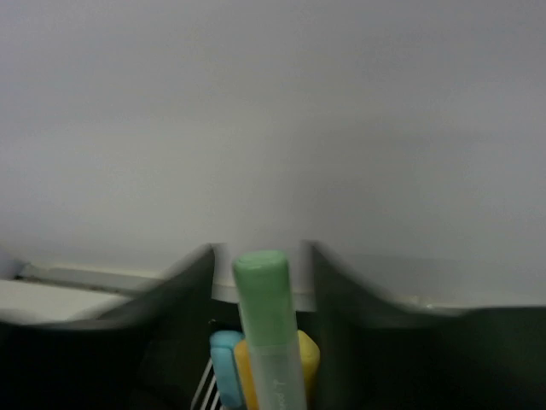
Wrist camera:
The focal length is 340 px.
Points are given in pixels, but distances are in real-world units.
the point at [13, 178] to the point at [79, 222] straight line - 8.8 cm.
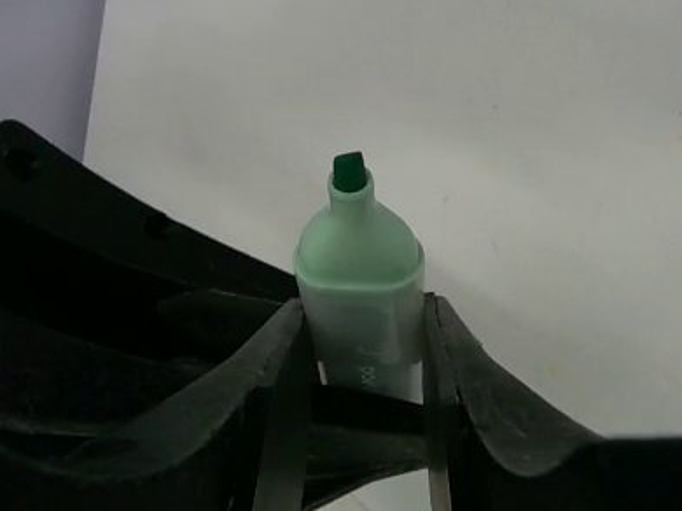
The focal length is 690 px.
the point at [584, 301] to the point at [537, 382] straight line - 4.6 cm.
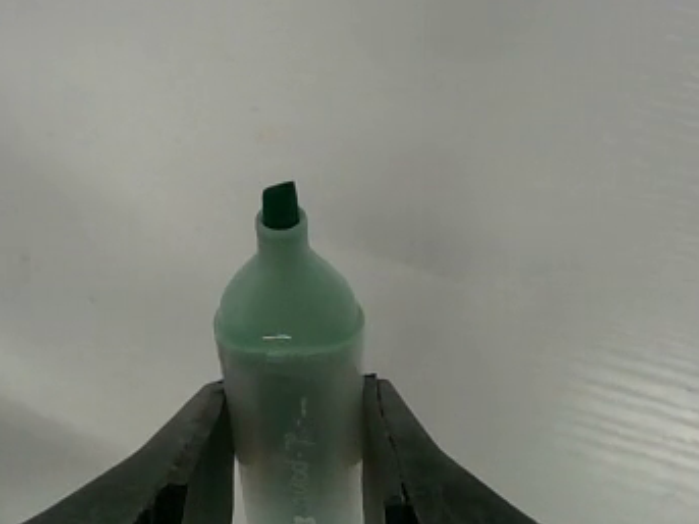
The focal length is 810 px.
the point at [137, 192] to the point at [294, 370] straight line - 17.6 cm.
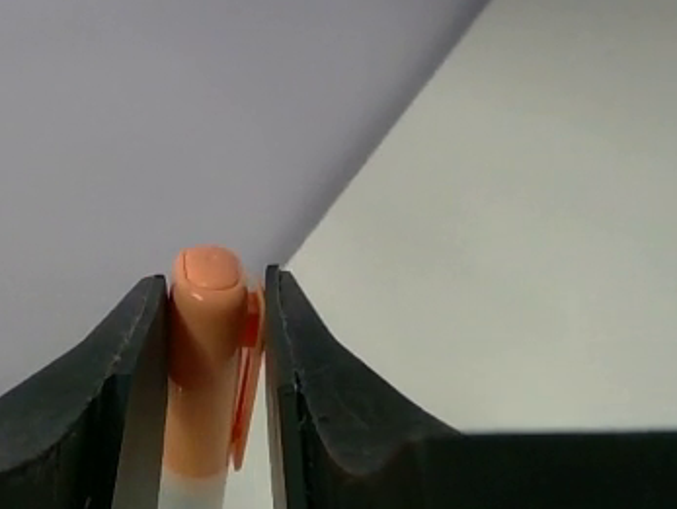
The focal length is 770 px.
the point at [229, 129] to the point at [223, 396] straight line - 56.3 cm.
